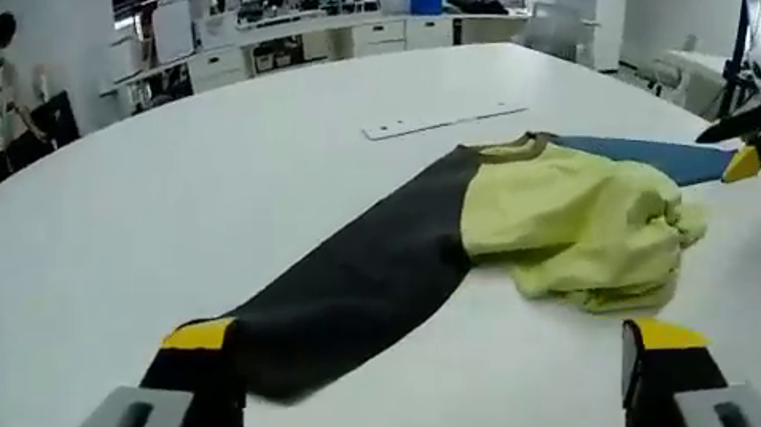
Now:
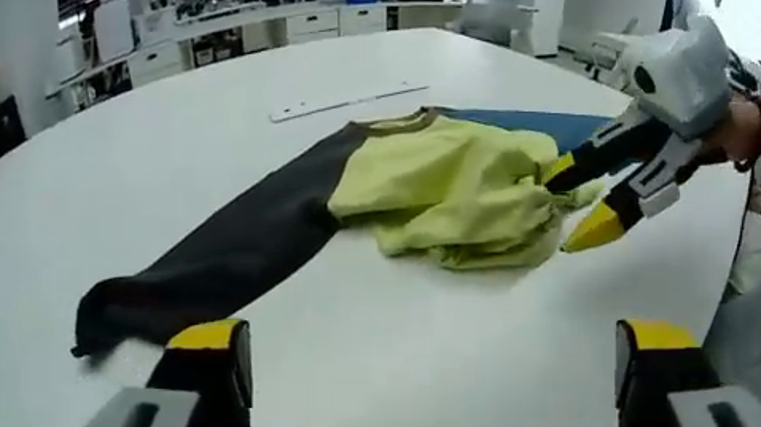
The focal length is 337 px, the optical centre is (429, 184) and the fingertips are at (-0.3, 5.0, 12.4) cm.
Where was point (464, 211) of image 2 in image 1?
[612, 254]
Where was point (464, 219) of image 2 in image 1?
[613, 263]
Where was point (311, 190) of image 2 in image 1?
[432, 222]
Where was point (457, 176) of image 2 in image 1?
[592, 214]
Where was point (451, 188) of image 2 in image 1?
[586, 227]
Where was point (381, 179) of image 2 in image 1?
[518, 216]
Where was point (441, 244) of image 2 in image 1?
[588, 288]
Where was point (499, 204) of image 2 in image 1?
[643, 248]
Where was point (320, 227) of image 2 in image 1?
[452, 265]
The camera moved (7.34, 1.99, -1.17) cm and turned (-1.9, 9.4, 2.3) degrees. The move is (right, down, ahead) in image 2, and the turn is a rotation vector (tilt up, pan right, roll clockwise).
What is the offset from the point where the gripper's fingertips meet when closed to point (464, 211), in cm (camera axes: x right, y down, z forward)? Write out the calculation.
In image 1: (612, 254)
Lens distortion: too large to triangulate
Depth by eye ≈ 25.9 cm
Right of the camera = (x − centre x) × depth / focal length = (464 − 429) × 25.9 / 337 = 2.7 cm
Down from the camera = (y − centre y) × depth / focal length = (211 − 184) × 25.9 / 337 = 2.1 cm
Offset = (right, down, depth) − fingertips = (2.7, 2.1, 25.9) − (-0.3, 5.0, 12.4) = (3.0, -2.9, 13.5) cm
Between the fingers? no
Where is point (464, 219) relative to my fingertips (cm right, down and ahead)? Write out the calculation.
In image 1: (613, 263)
Lens distortion: too large to triangulate
Depth by eye ≈ 25.6 cm
Right of the camera = (x − centre x) × depth / focal length = (464 − 429) × 25.6 / 337 = 2.7 cm
Down from the camera = (y − centre y) × depth / focal length = (219 − 184) × 25.6 / 337 = 2.7 cm
Offset = (right, down, depth) − fingertips = (2.7, 2.7, 25.6) − (-0.3, 5.0, 12.4) = (3.0, -2.3, 13.2) cm
Between the fingers? no
